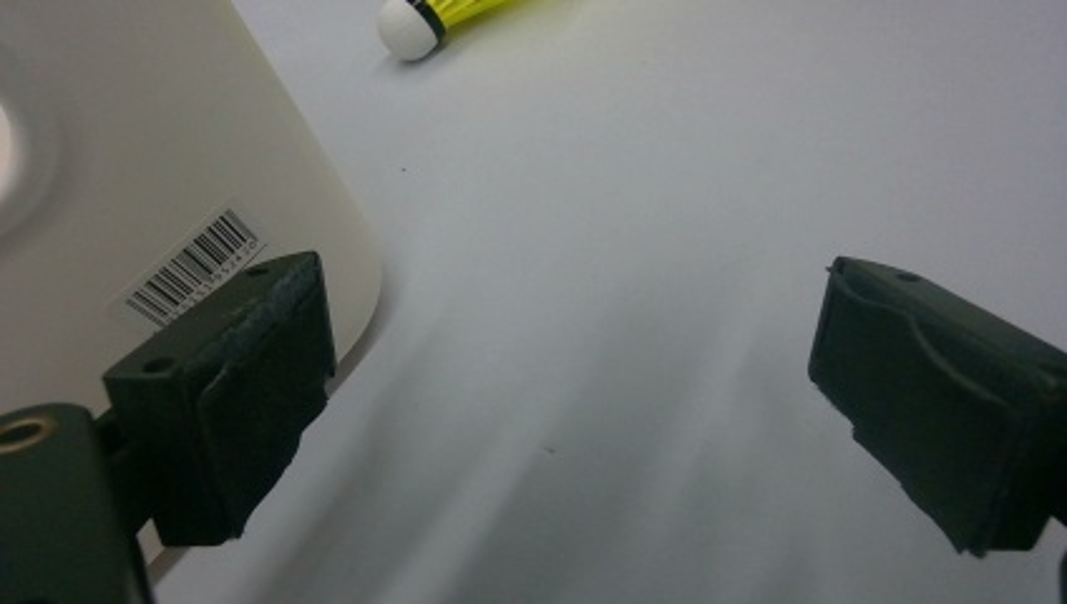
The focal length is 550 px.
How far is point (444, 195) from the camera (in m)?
0.192
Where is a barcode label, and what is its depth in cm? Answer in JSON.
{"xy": [217, 252], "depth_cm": 10.6}
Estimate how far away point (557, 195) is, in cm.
17.7
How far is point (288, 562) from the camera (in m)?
0.127
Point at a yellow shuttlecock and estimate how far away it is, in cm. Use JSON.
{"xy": [416, 36], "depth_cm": 24.2}
